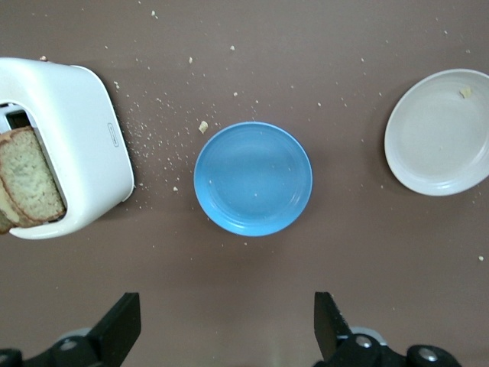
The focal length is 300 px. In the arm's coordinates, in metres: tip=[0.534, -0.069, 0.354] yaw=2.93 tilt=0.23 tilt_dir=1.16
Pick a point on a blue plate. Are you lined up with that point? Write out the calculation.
Blue plate: at (254, 172)
Spot straight below the gripper: (250, 158)
Offset right in the image ≈ 0.006 m
Offset up in the image ≈ -0.025 m
Image right, in the arm's axes = (cos(yaw), sin(yaw)) = (cos(2.93), sin(2.93)) = (-0.978, 0.210)
Image up, in the arm's axes = (-sin(yaw), cos(yaw)) = (-0.210, -0.978)
Move = offset right * image right + offset up * image up = 0.006 * (-0.978, 0.210) + (-0.025) * (-0.210, -0.978) = (-0.001, 0.026) m
New position = tip + move = (0.534, -0.069) + (-0.001, 0.026) = (0.533, -0.043) m
Distance to move = sqrt((-0.001)^2 + 0.026^2) = 0.026 m
Lined up (within 0.02 m)? 0.026 >= 0.02, so no
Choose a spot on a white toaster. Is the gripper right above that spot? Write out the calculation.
White toaster: at (63, 99)
Spot straight below the gripper: (250, 158)
Offset right in the image ≈ -0.226 m
Offset up in the image ≈ 0.103 m
Image right, in the arm's axes = (cos(yaw), sin(yaw)) = (cos(2.93), sin(2.93)) = (-0.978, 0.210)
Image up, in the arm's axes = (-sin(yaw), cos(yaw)) = (-0.210, -0.978)
Move = offset right * image right + offset up * image up = -0.226 * (-0.978, 0.210) + 0.103 * (-0.210, -0.978) = (0.199, -0.148) m
New position = tip + move = (0.534, -0.069) + (0.199, -0.148) = (0.733, -0.217) m
Distance to move = sqrt(0.199^2 + (-0.148)^2) = 0.248 m
Lined up (within 0.02 m)? 0.248 >= 0.02, so no
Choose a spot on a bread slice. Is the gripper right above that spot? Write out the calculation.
Bread slice: at (31, 202)
Spot straight below the gripper: (250, 158)
Offset right in the image ≈ -0.247 m
Offset up in the image ≈ -0.008 m
Image right, in the arm's axes = (cos(yaw), sin(yaw)) = (cos(2.93), sin(2.93)) = (-0.978, 0.210)
Image up, in the arm's axes = (-sin(yaw), cos(yaw)) = (-0.210, -0.978)
Move = offset right * image right + offset up * image up = -0.247 * (-0.978, 0.210) + (-0.008) * (-0.210, -0.978) = (0.243, -0.044) m
New position = tip + move = (0.534, -0.069) + (0.243, -0.044) = (0.777, -0.113) m
Distance to move = sqrt(0.243^2 + (-0.044)^2) = 0.247 m
Lined up (within 0.02 m)? 0.247 >= 0.02, so no
